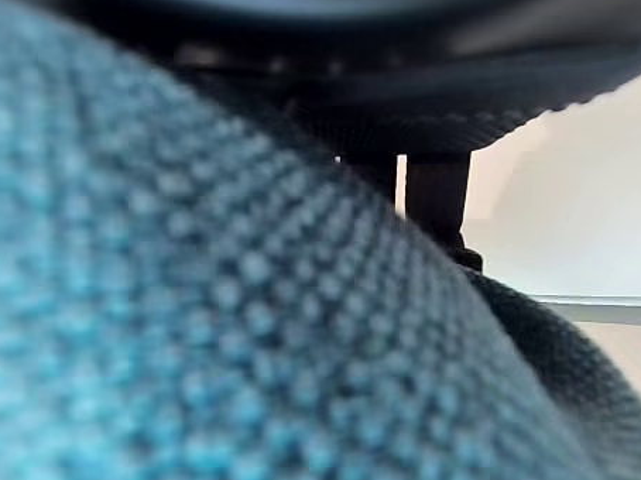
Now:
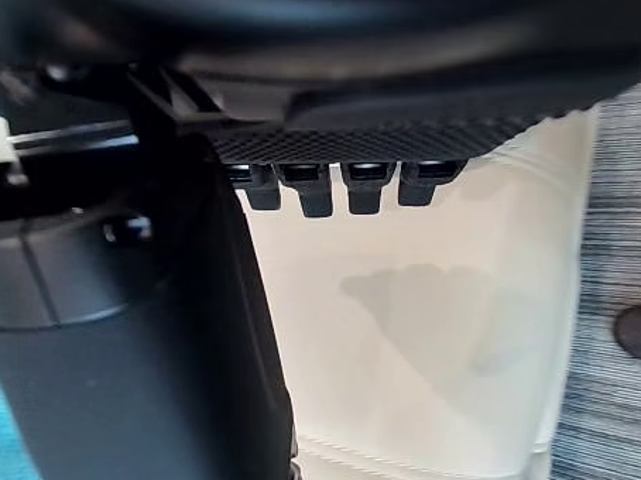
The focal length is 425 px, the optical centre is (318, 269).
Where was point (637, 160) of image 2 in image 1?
out of view
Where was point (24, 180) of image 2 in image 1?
moved
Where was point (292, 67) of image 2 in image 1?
moved
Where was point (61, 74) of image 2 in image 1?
moved
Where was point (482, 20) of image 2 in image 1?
on the gripper
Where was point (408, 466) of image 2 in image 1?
out of view
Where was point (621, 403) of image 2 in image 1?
out of view
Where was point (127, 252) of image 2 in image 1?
moved
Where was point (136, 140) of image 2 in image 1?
moved
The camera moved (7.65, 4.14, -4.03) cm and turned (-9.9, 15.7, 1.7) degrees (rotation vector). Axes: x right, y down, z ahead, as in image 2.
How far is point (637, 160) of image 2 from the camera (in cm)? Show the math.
Match in image 1: out of view, so can't triangulate
Depth by eye: about 56.2 cm
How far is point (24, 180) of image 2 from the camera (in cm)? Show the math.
Match in image 1: it moved, so can't triangulate
Depth by eye: about 5.3 cm
